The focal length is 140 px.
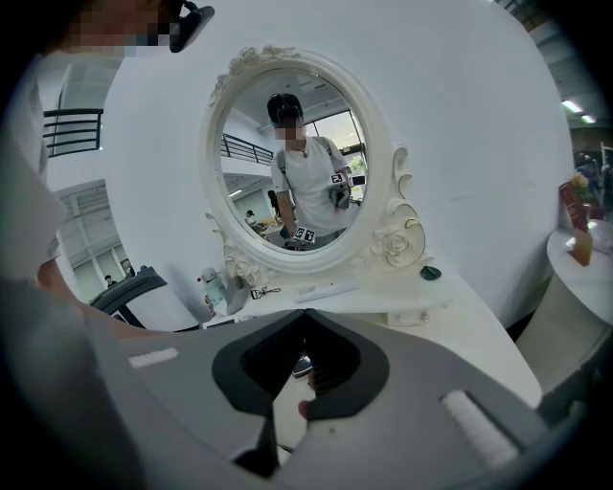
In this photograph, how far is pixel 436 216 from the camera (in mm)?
293

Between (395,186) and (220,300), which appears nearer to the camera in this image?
(395,186)

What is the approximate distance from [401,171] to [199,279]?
2.359ft

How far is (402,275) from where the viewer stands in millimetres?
348

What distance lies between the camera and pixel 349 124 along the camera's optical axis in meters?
3.323

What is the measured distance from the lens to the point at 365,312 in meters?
0.299

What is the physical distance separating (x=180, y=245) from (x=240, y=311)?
1.578 ft

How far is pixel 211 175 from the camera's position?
0.400 metres

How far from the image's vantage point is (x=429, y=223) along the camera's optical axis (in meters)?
0.303

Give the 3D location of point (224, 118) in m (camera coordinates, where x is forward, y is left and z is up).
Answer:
(0.341, 0.260, 0.388)

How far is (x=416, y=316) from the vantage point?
0.271 meters

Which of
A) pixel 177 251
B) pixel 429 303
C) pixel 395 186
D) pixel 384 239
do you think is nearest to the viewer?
pixel 429 303

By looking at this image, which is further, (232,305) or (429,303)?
(232,305)

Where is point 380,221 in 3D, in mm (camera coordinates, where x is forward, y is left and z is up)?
(334, -183, 47)

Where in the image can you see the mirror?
(288, 158)

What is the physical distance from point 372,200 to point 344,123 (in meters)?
4.469

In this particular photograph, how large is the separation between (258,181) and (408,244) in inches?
170.78

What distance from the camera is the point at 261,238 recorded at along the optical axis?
48.1cm
